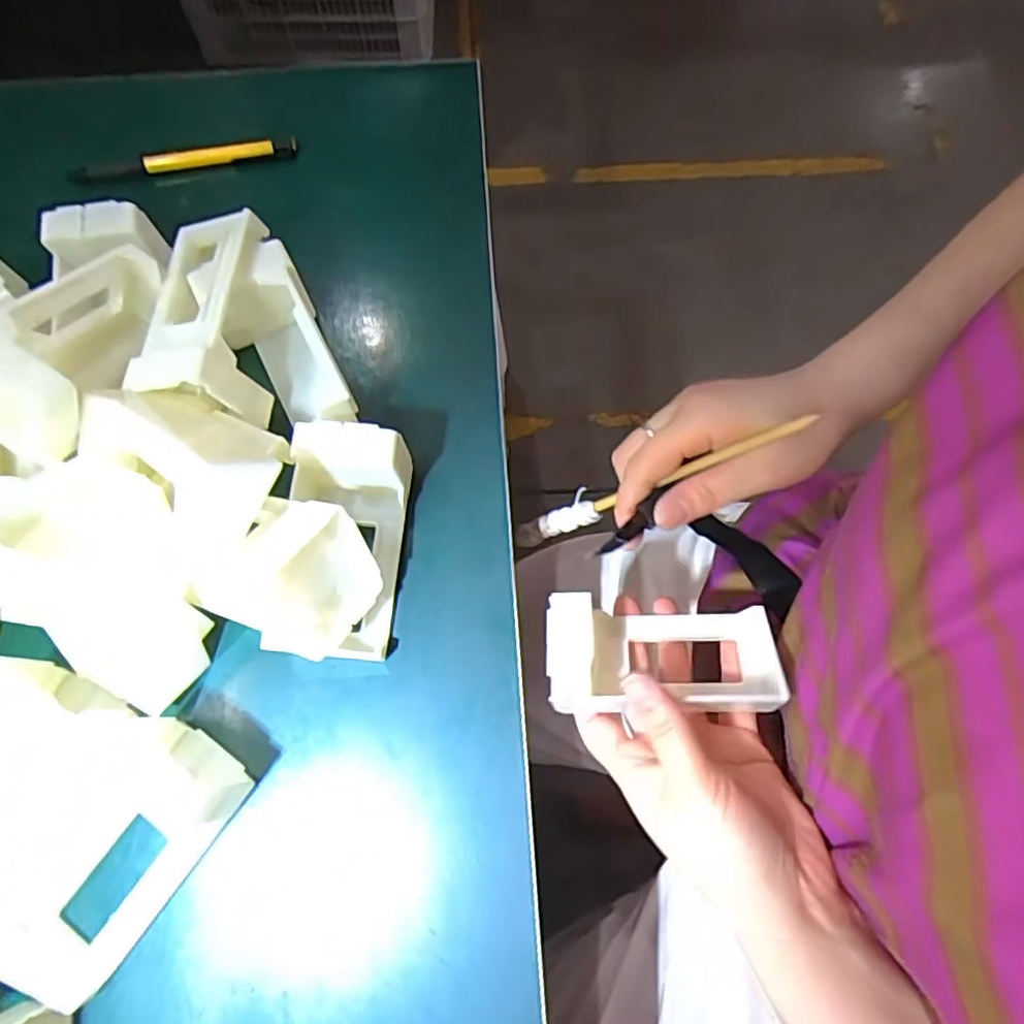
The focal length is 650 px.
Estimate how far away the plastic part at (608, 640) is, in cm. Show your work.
Edge pixels: (545, 655), (779, 655)
True size across the line of sight ≈ 11.7 cm
Apparent size = 779 − 545 = 234 px
Distance = focal length × true size ÷ apparent size = 650 × 11.7 ÷ 234 = 32.5 cm
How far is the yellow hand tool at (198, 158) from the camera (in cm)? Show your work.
Edge pixels: (69, 177), (299, 146)
True size across the line of sight ≈ 14.8 cm
Apparent size = √((299 − 69)² + (177 − 146)²) = 232 px
Distance = focal length × true size ÷ apparent size = 650 × 14.8 ÷ 232 = 41.5 cm
